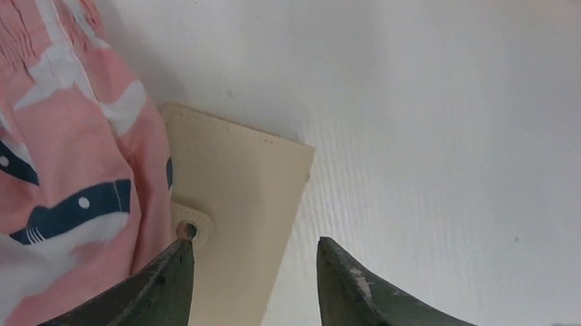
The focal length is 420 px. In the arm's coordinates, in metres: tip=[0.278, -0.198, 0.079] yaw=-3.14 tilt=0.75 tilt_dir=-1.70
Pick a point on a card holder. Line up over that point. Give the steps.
Card holder: pixel (239, 167)
Spot straight below the gripper: (239, 213)
Offset right in the image: about 0.000 m
Offset up in the image: about 0.023 m
Image right, in the arm's axes = (cos(yaw), sin(yaw)) = (cos(-3.14), sin(-3.14)) = (-1.000, -0.002)
Image up, in the arm's axes = (-sin(yaw), cos(yaw)) = (0.002, -1.000)
Move = offset right * image right + offset up * image up = 0.000 * (-1.000, -0.002) + 0.023 * (0.002, -1.000) = (0.000, -0.023) m
New position = tip + move = (0.278, -0.198) + (0.000, -0.023) = (0.278, -0.221) m
Distance to move = sqrt(0.000^2 + (-0.023)^2) = 0.023 m
Lined up before the move (within 0.02 m)? 0.023 >= 0.02, so no
